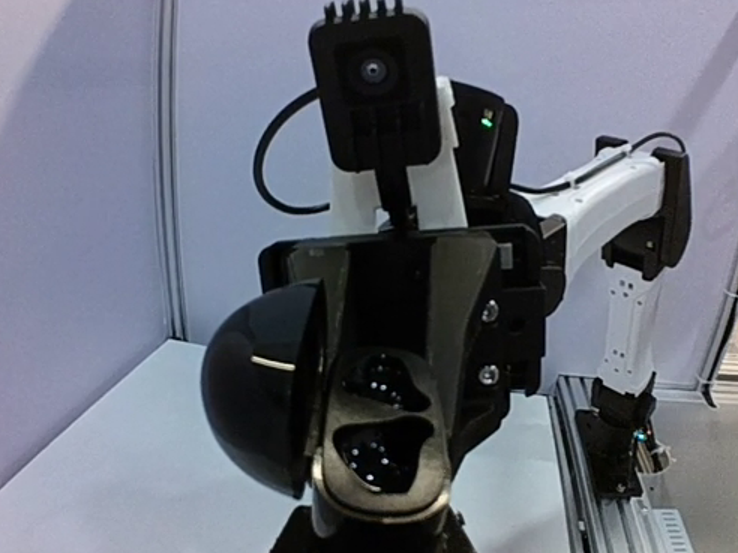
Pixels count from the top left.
The point at [201, 495] is more remote from the camera than the point at [611, 167] by 16.9 centimeters.
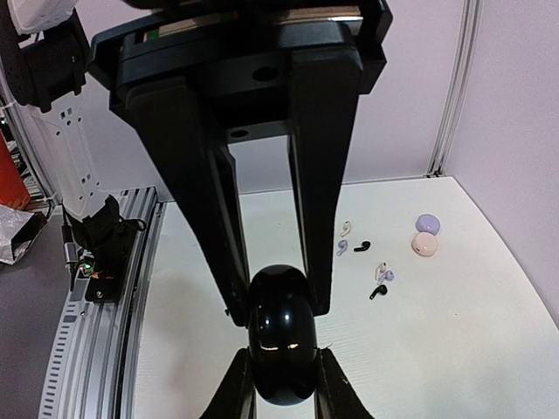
The point at [395, 223] is more remote from the camera than the point at [240, 296] by 47.3 centimeters.
